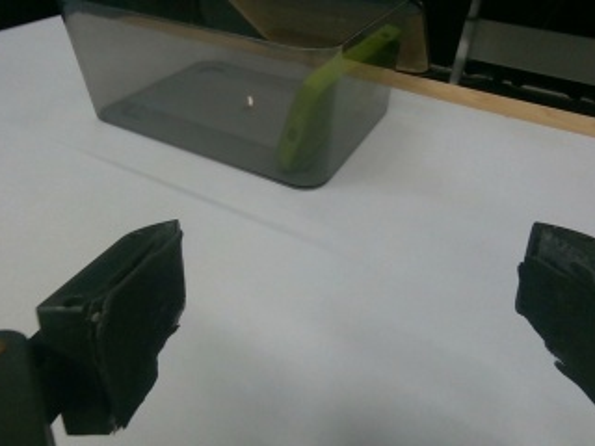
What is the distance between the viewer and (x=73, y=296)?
0.206 ft

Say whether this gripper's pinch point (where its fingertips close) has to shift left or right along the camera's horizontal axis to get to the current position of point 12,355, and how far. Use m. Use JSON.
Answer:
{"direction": "left", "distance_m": 0.053}

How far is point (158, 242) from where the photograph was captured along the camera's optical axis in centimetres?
8.1

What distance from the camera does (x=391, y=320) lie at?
0.207 meters

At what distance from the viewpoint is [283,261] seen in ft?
0.774

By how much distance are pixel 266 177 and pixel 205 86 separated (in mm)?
74

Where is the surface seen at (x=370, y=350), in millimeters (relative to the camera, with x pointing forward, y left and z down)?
(194, -36, 62)

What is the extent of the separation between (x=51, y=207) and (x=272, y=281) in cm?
16.0

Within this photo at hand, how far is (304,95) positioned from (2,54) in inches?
16.64

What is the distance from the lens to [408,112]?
37.9cm

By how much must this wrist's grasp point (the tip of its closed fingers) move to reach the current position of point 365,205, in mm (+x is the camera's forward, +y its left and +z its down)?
(162, -34, -18)

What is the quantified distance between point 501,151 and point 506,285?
15.2 centimetres

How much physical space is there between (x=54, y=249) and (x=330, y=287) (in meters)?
0.162

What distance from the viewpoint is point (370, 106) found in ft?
1.072

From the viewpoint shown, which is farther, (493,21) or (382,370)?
(493,21)

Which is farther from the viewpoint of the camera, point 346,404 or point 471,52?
point 471,52

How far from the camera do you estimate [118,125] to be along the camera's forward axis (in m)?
0.346

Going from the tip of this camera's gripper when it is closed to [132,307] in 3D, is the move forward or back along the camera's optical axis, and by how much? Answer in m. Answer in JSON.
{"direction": "back", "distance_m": 0.042}

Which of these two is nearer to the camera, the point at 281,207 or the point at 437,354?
the point at 437,354

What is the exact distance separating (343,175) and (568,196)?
0.164 meters

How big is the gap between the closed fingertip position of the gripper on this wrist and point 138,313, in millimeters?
58

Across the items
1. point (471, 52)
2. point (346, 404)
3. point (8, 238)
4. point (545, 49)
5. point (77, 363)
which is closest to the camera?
point (77, 363)

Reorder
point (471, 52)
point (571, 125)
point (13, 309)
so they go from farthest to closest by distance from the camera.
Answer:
1. point (471, 52)
2. point (571, 125)
3. point (13, 309)

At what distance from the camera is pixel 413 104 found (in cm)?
39.3

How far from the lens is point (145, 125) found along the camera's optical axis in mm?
326

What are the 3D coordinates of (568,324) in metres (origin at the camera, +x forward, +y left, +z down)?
(0.075, -0.052, 0.019)

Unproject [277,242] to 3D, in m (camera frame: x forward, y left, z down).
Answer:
(0.247, 0.012, 0.012)
